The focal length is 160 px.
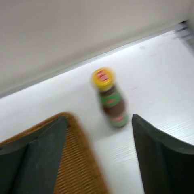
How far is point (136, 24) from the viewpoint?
45.8cm

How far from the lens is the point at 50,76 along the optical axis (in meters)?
0.507

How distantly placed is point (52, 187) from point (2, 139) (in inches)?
16.19

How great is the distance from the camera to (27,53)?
44.5cm

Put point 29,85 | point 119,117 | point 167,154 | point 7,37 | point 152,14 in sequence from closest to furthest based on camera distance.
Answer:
1. point 167,154
2. point 119,117
3. point 7,37
4. point 152,14
5. point 29,85

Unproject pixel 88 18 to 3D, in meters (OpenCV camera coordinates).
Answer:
(-0.021, -0.200, 0.402)

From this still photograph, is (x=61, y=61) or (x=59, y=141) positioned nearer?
(x=59, y=141)

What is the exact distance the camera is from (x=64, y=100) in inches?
17.82

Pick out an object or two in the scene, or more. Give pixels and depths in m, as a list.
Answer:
- red sauce bottle (112,106): 0.273 m

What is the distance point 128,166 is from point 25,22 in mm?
398

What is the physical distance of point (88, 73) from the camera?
18.70 inches

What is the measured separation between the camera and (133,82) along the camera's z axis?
0.426 meters

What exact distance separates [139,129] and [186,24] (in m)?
0.505

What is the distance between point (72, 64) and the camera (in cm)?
50.8

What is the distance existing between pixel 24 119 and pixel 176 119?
1.314 feet

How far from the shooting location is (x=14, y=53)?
1.421ft

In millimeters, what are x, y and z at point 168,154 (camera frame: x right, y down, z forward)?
(29, 24, 64)

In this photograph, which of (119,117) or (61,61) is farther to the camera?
(61,61)
